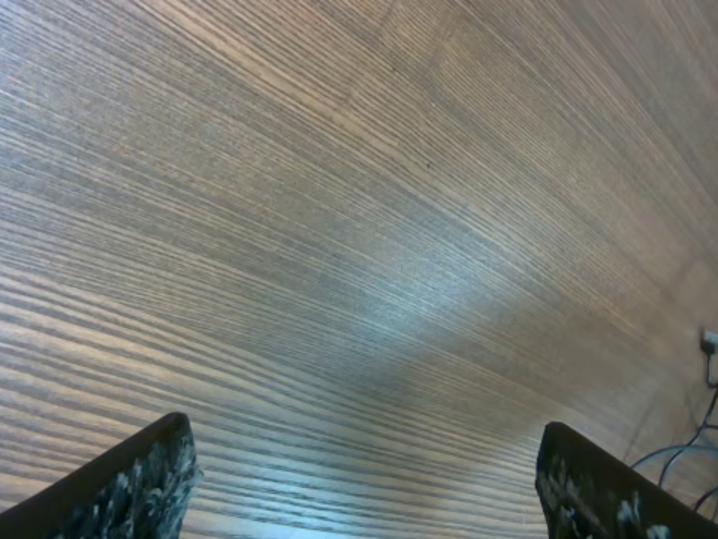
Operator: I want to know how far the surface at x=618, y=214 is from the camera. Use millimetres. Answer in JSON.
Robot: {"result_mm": 383}
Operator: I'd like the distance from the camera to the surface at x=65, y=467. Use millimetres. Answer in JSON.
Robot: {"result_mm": 233}
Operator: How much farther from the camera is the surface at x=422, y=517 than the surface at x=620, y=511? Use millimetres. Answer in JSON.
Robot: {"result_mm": 290}
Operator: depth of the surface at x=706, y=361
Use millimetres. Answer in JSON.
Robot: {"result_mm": 512}
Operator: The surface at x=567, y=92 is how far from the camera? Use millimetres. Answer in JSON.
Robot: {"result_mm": 326}
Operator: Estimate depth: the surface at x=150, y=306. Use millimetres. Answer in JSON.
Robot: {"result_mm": 234}
